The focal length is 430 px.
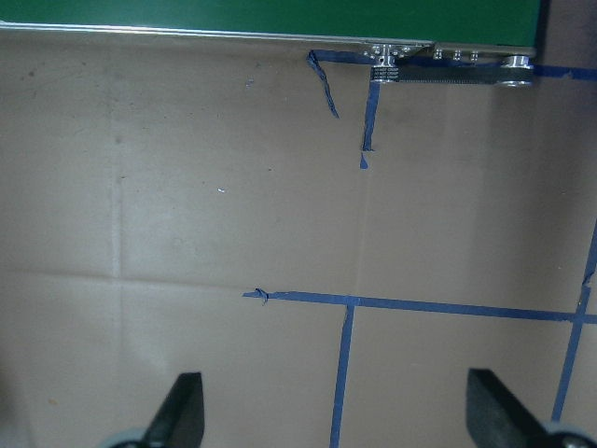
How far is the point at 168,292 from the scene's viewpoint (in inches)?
18.22

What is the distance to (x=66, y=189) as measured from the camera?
0.44 m

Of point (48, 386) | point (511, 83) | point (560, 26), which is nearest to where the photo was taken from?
point (511, 83)

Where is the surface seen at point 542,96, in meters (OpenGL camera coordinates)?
(0.229, 0.121, -0.410)

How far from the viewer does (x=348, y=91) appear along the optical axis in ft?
1.36

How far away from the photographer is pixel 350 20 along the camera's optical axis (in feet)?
1.10

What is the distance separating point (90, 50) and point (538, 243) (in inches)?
18.90

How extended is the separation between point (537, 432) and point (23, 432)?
585mm

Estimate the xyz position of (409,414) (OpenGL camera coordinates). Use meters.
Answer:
(0.122, -0.213, -0.485)

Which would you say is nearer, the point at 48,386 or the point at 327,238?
the point at 327,238

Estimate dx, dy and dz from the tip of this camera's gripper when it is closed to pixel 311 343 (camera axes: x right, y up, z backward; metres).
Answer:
(0.000, -0.072, -0.310)

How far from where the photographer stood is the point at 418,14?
1.089 ft

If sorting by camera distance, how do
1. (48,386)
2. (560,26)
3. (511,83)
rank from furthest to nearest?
(48,386) → (560,26) → (511,83)

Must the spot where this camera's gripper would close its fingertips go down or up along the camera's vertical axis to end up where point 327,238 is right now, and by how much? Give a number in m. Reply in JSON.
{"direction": "up", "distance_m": 0.043}

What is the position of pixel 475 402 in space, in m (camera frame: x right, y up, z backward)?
(0.056, -0.057, -0.138)

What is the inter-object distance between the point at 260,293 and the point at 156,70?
24.5 cm

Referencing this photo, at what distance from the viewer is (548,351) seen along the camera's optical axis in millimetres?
464

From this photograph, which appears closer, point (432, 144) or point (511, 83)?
point (511, 83)

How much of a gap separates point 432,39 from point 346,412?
387 millimetres

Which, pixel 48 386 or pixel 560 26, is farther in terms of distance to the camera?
pixel 48 386

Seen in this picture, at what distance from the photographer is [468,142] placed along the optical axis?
42.1 cm

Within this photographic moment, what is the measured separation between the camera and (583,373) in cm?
46.8

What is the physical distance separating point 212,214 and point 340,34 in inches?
8.36

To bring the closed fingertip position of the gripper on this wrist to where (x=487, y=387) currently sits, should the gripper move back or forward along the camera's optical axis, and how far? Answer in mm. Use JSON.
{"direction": "back", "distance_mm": 30}

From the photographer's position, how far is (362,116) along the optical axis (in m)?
0.42

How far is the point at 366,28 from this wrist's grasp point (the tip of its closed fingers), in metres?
0.28

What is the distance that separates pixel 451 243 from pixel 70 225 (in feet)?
1.29
